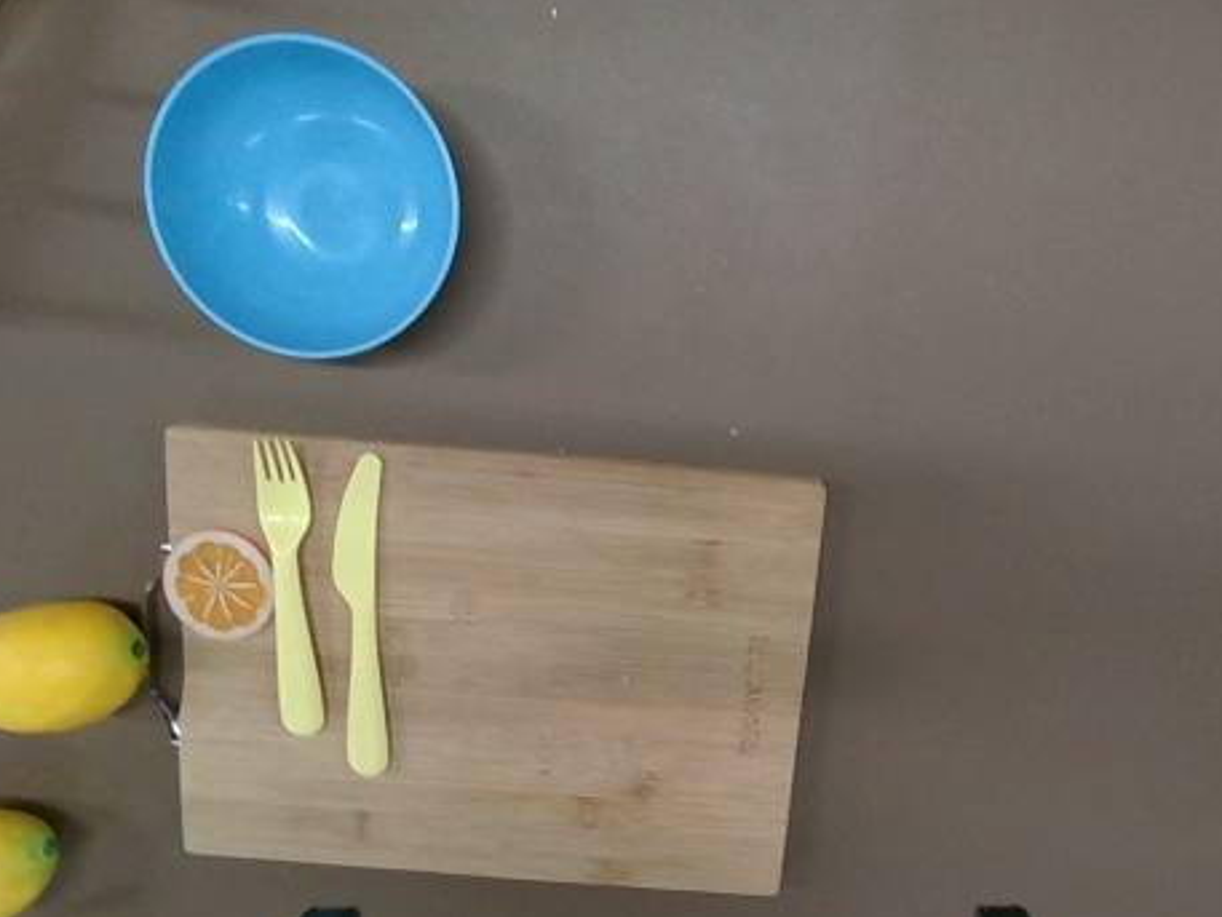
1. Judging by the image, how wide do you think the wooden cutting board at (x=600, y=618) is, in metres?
Roughly 0.321m.
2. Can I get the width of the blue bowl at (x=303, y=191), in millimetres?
Roughly 133mm.
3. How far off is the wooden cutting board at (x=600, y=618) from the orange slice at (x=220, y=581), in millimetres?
Roughly 193mm.
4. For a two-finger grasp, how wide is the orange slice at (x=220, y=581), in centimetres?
Roughly 5.4cm.
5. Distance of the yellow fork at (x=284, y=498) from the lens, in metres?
Roughly 0.512m.
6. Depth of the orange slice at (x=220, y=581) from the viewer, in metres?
Roughly 0.523m.
